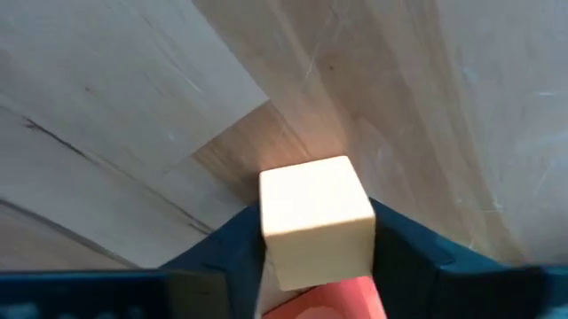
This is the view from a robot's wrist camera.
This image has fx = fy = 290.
(1) So if the orange block at column 346, row 299 were to go to where the small block at column 316, row 209 is, what's that move in the camera's left/right, up/down and forward/back?
[A] left by 20 mm, then up by 52 mm, then back by 53 mm
[B] left by 20 mm, then down by 52 mm, then back by 53 mm
Solution: A
(2) Can you confirm whether the small block at column 316, row 209 is wider than 60 mm?
[A] Yes
[B] No
Solution: B
